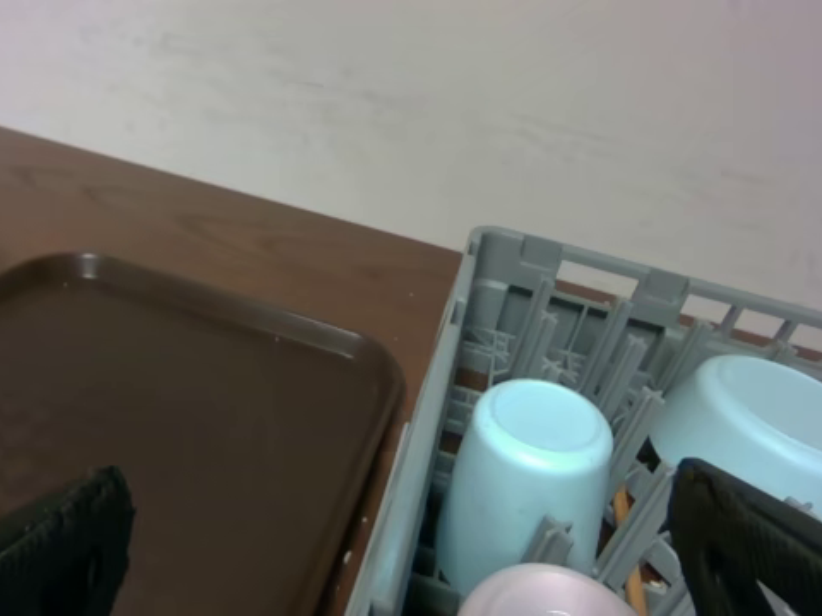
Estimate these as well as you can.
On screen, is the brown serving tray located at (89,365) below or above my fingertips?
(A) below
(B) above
(B) above
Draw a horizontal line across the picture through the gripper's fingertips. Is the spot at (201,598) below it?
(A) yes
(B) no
(A) yes
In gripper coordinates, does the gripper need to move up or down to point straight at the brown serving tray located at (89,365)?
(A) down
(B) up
(A) down
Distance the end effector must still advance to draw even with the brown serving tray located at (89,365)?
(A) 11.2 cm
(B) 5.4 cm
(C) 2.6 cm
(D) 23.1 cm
(D) 23.1 cm
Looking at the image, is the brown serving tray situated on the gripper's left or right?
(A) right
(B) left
(B) left
